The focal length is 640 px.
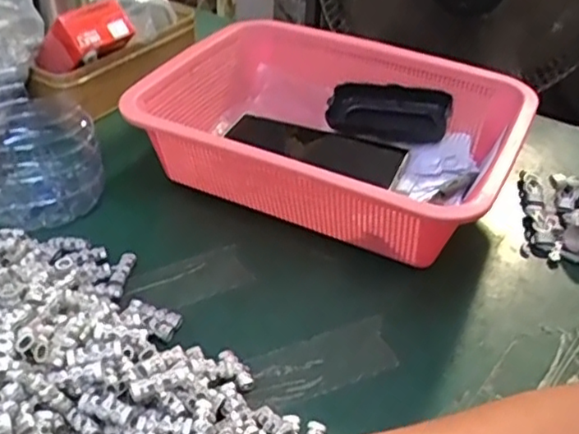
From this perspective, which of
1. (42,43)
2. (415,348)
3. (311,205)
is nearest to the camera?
(415,348)

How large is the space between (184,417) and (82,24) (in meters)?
0.391

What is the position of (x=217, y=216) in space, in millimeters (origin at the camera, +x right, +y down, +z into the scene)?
(-60, 0, 531)

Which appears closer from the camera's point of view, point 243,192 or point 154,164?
point 243,192

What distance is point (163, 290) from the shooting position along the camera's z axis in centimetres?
45.6

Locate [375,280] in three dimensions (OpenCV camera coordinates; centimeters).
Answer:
(6.4, 4.7, 46.8)

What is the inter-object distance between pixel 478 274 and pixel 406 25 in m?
0.592

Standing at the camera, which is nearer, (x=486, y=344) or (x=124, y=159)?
(x=486, y=344)

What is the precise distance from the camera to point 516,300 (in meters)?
0.465

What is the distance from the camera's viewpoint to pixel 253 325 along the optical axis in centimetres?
43.8

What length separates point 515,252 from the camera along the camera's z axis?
498 millimetres

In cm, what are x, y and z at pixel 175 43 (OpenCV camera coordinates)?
(-12.3, -18.6, 68.4)

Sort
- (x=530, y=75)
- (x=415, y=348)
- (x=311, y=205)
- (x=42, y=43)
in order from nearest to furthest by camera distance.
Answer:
(x=415, y=348)
(x=311, y=205)
(x=42, y=43)
(x=530, y=75)

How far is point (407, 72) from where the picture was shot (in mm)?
599

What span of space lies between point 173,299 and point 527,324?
0.250m

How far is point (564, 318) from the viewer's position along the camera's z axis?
45.0 cm

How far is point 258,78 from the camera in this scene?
633mm

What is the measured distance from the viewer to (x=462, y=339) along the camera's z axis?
1.431 ft

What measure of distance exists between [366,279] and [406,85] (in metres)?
0.214

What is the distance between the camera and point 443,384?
409 mm

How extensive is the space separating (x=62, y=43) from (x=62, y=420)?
0.366 meters

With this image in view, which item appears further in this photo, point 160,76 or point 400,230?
point 160,76

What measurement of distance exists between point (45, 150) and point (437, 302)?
346 mm
